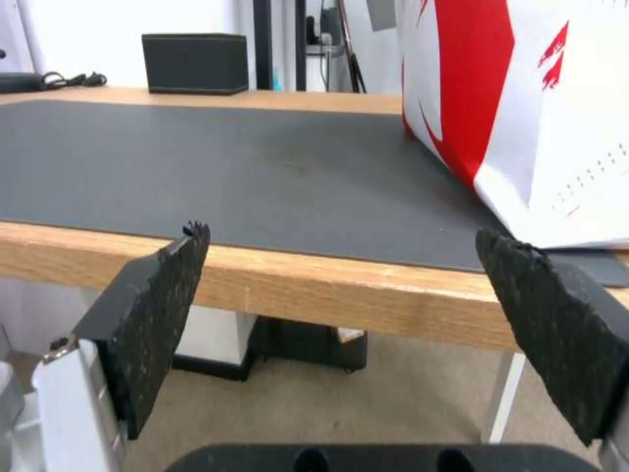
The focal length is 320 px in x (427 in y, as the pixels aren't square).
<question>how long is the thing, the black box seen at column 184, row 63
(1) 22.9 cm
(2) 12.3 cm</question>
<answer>1</answer>
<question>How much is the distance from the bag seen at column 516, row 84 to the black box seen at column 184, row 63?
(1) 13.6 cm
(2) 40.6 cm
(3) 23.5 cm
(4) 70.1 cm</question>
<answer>4</answer>
